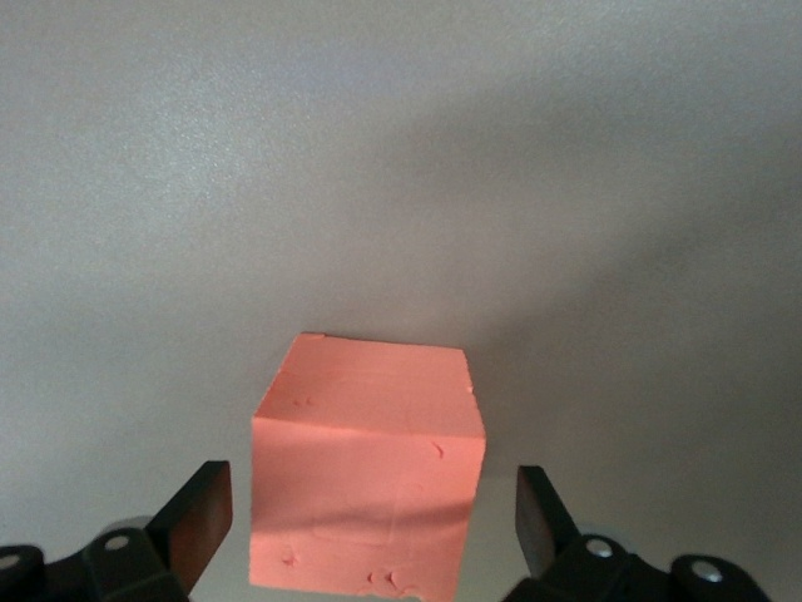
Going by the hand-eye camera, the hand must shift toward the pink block up.
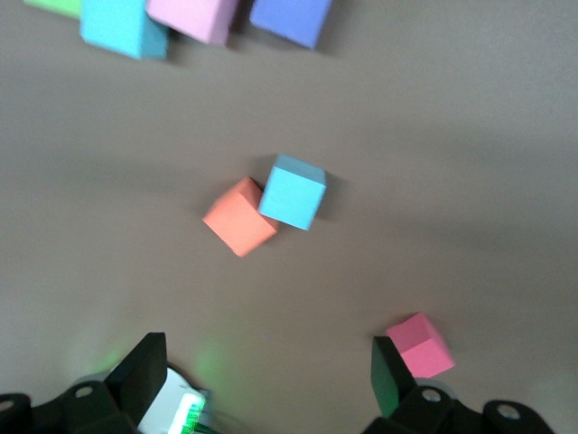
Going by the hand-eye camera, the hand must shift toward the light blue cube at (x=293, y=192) up.
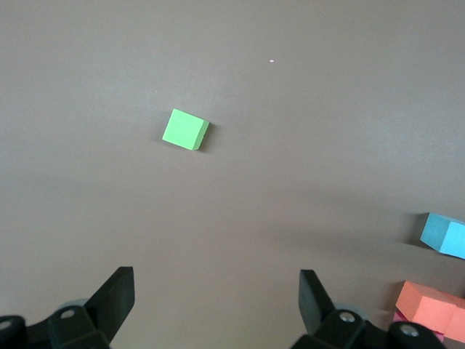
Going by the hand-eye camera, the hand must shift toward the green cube up.
